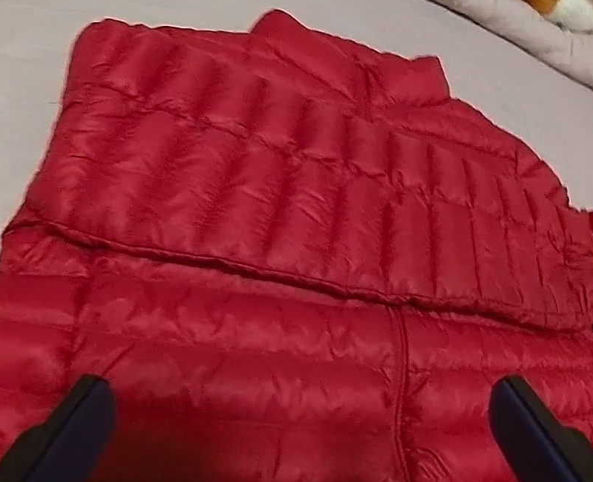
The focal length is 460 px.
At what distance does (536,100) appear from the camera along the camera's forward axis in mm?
562

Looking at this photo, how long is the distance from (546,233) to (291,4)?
36.3 centimetres

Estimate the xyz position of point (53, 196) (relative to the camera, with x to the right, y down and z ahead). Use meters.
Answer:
(-0.124, -0.023, 0.210)

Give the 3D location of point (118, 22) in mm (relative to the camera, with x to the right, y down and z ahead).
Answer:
(-121, -148, 268)

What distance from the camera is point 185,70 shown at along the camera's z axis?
0.274 meters

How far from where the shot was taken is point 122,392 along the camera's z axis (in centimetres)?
18.2

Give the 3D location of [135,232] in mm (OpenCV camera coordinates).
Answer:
(-80, -4, 217)

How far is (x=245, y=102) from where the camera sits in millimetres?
283

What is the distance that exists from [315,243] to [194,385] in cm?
9.7

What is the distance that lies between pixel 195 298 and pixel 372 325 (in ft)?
0.303

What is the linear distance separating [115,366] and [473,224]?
23.7cm

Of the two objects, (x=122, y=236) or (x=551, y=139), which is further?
(x=551, y=139)

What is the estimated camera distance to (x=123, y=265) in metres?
0.215

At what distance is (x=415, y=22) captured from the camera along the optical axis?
1.836 feet

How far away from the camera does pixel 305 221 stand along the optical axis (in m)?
0.246

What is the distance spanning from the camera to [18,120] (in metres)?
0.269

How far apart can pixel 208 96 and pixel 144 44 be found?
0.190 ft

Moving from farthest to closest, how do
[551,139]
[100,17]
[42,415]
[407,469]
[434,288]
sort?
1. [551,139]
2. [100,17]
3. [434,288]
4. [407,469]
5. [42,415]

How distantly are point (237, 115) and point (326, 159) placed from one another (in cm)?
6.1

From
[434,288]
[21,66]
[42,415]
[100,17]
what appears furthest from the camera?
[100,17]

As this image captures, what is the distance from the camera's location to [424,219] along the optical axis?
0.279 meters

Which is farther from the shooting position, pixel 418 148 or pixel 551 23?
pixel 551 23

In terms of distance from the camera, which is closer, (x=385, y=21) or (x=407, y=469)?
(x=407, y=469)
